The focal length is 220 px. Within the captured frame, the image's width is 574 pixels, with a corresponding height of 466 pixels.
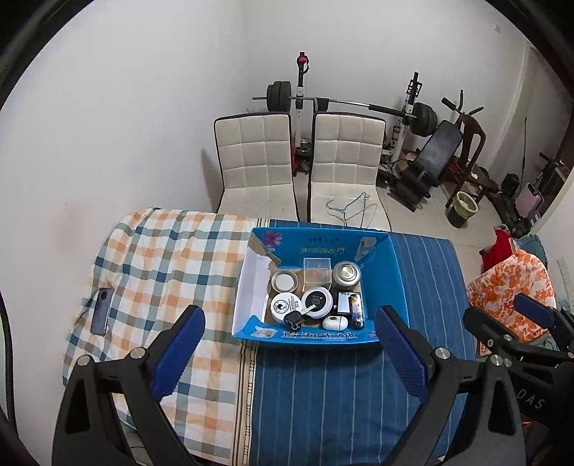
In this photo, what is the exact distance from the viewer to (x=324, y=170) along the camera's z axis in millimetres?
1216

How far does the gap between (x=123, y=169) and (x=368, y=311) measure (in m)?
0.904

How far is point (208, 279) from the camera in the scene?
0.566 m

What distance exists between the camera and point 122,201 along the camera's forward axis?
624 mm

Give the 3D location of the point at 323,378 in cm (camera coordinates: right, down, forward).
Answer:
(7.6, 29.9, 41.9)

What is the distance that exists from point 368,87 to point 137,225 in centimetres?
219.2

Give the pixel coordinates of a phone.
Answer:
(101, 311)

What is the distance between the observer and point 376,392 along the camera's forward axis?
0.389 m

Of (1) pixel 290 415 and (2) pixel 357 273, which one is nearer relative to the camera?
(1) pixel 290 415

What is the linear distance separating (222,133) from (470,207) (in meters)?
2.123

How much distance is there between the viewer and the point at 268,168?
3.902 ft

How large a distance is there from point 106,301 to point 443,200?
2.672 metres

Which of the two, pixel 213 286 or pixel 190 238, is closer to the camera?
pixel 213 286

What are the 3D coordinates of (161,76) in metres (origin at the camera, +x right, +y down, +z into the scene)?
(-0.535, -0.706, 0.604)

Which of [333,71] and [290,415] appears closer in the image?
[290,415]

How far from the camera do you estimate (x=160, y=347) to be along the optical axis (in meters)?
0.073

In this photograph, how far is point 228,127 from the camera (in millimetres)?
1006

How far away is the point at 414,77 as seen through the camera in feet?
4.151

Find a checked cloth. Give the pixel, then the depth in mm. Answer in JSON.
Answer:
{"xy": [161, 258], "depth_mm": 587}
